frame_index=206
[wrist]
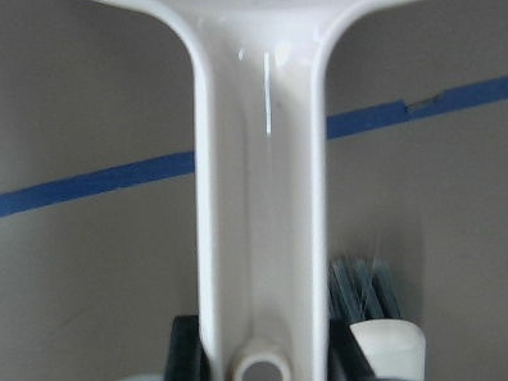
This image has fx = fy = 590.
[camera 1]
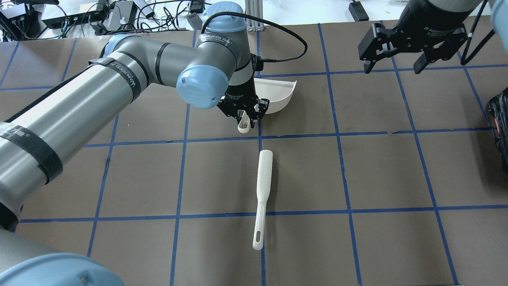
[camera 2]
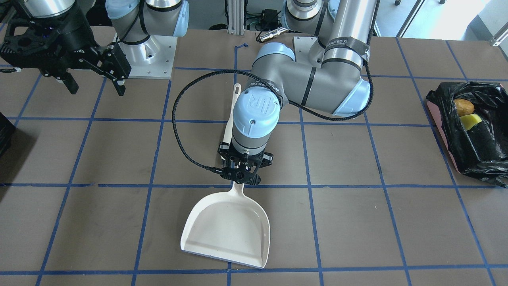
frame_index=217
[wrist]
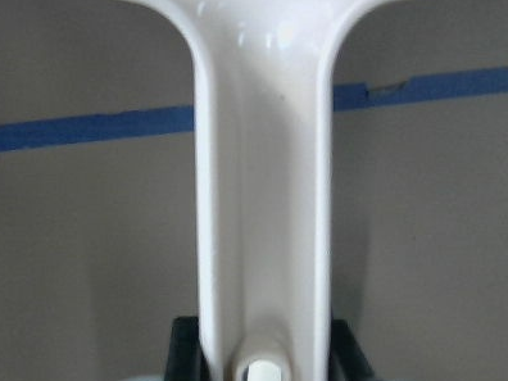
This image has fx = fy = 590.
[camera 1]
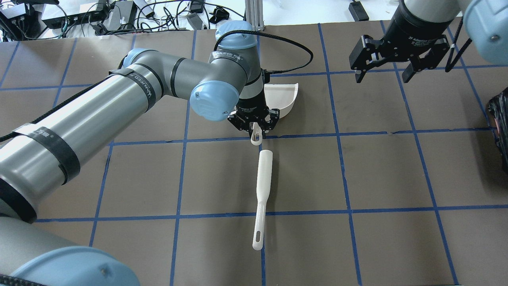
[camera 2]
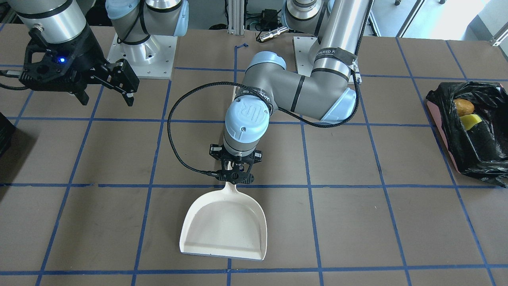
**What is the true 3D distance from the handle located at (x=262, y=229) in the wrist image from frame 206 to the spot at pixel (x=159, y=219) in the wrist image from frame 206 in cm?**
10.6

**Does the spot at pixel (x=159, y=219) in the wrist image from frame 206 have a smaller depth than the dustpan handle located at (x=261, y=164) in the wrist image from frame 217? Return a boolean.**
False

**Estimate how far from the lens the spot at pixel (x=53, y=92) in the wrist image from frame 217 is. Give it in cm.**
19.9

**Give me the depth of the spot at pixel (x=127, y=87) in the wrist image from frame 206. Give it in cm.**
23.1

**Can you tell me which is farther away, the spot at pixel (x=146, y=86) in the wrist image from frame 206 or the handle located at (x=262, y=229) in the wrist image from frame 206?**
spot at pixel (x=146, y=86) in the wrist image from frame 206

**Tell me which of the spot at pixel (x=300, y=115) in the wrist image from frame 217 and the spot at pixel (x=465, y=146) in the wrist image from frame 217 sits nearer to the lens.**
spot at pixel (x=300, y=115) in the wrist image from frame 217

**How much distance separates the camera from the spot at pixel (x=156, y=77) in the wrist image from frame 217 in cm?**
20.4

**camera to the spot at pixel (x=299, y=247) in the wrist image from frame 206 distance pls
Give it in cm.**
14.7

